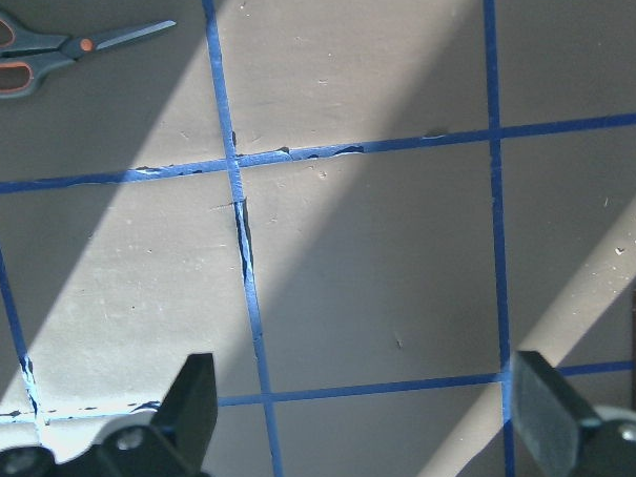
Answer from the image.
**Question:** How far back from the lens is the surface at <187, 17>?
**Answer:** 411mm.

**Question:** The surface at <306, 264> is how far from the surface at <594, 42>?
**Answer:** 314mm.

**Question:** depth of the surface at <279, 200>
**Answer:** 437mm.

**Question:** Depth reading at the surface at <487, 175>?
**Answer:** 430mm.

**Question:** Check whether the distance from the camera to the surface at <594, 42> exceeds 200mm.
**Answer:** Yes.

